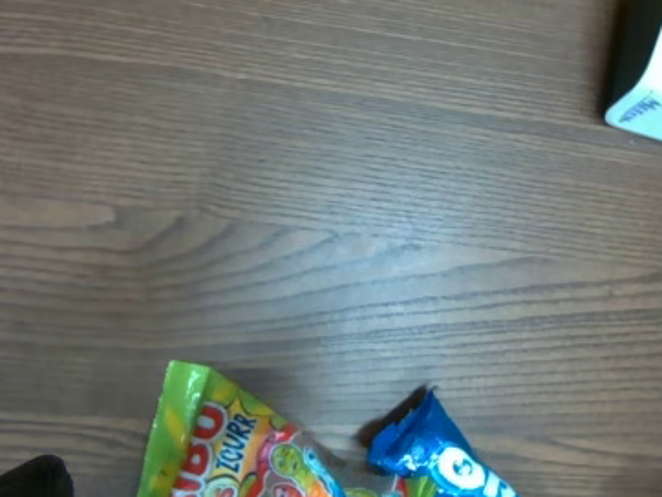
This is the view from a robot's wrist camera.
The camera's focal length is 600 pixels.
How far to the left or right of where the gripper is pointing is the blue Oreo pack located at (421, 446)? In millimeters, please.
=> 26 mm right
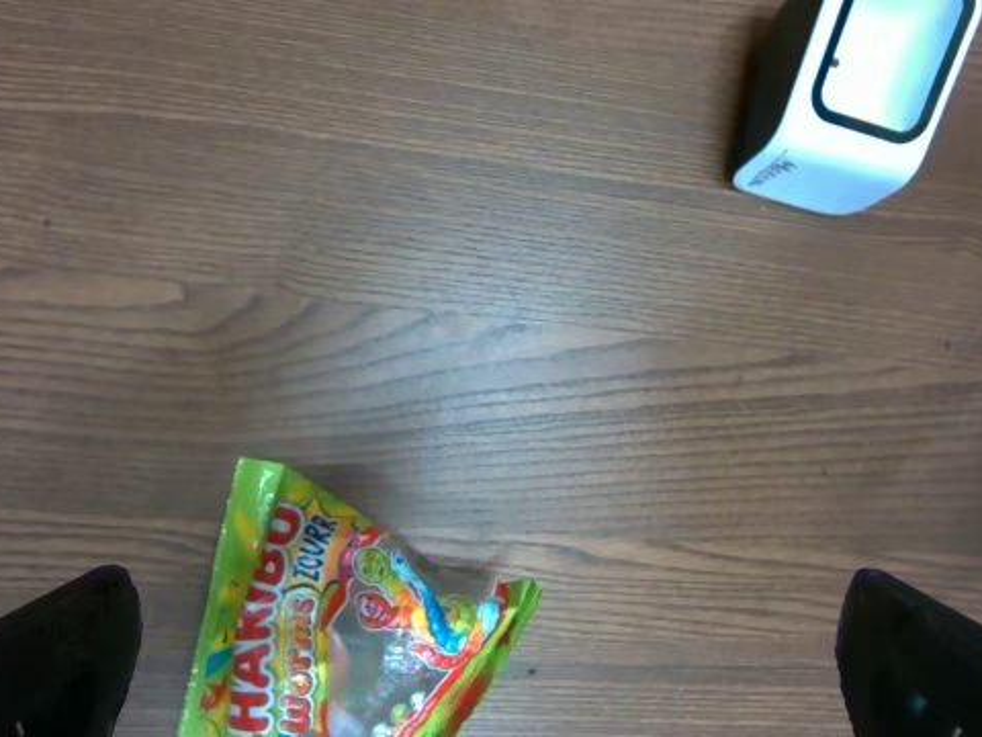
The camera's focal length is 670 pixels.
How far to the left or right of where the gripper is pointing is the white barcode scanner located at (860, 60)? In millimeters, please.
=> 198 mm right
